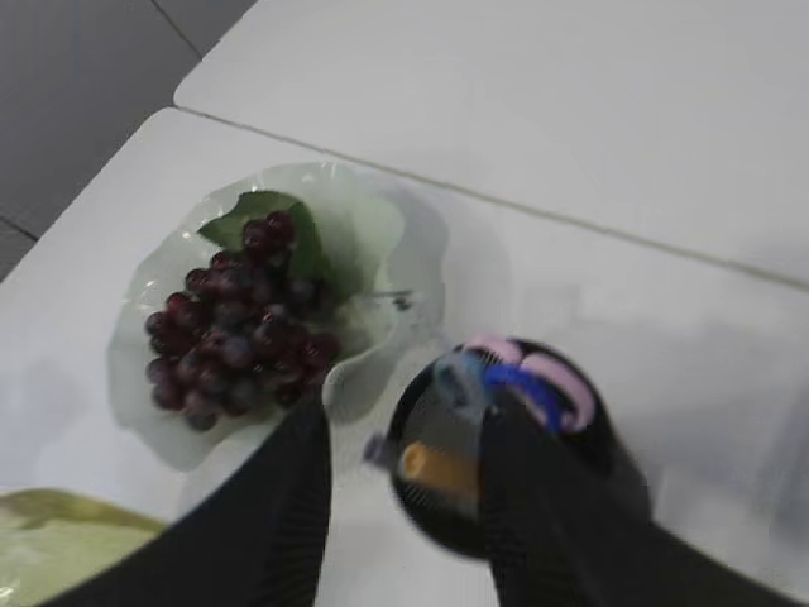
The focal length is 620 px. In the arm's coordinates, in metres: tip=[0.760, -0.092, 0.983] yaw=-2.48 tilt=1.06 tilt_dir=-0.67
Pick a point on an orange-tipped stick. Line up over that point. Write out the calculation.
Orange-tipped stick: at (436, 467)
Where the gripper would land: (572, 567)
Error right in the image ≈ -0.023 m
Error up in the image ≈ 0.016 m
Image right, in the arm's axes = (cos(yaw), sin(yaw)) = (cos(-2.48), sin(-2.48)) = (-0.789, -0.614)
Image up, in the arm's axes = (-sin(yaw), cos(yaw)) = (0.614, -0.789)
Move = error right × image right + error up × image up = -0.023 × (-0.789, -0.614) + 0.016 × (0.614, -0.789) = (0.028, 0.001) m
Target = tip + move = (0.760, -0.092) + (0.028, 0.001) = (0.788, -0.091) m
Length of the move = √(0.028² + 0.001²) = 0.028 m
Lined up before the move (within 0.02 m)? 0.028 ≥ 0.02, so no
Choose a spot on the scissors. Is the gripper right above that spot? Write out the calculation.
Scissors: at (531, 381)
Where the gripper would land: (572, 567)
Error right in the image ≈ 0.013 m (as if seen from straight overhead; perspective puts the point's pixel left of the landing spot)
Error up in the image ≈ 0.039 m
Image right, in the arm's axes = (cos(yaw), sin(yaw)) = (cos(-2.48), sin(-2.48)) = (-0.789, -0.614)
Image up, in the arm's axes = (-sin(yaw), cos(yaw)) = (0.614, -0.789)
Move = error right × image right + error up × image up = 0.013 × (-0.789, -0.614) + 0.039 × (0.614, -0.789) = (0.014, -0.039) m
Target = tip + move = (0.760, -0.092) + (0.014, -0.039) = (0.774, -0.131) m
Length of the move = √(0.014² + (-0.039)²) = 0.041 m
Lined up (within 0.02 m)? 0.041 ≥ 0.02, so no
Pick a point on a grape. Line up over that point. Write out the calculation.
Grape: at (242, 334)
Where the gripper would land: (572, 567)
Error right in the image ≈ -0.159 m
Error up in the image ≈ 0.129 m
Image right, in the arm's axes = (cos(yaw), sin(yaw)) = (cos(-2.48), sin(-2.48)) = (-0.789, -0.614)
Image up, in the arm's axes = (-sin(yaw), cos(yaw)) = (0.614, -0.789)
Move = error right × image right + error up × image up = -0.159 × (-0.789, -0.614) + 0.129 × (0.614, -0.789) = (0.205, -0.004) m
Target = tip + move = (0.760, -0.092) + (0.205, -0.004) = (0.965, -0.096) m
Length of the move = √(0.205² + (-0.004)²) = 0.205 m
Lined up before the move (within 0.02 m)? 0.205 ≥ 0.02, so no
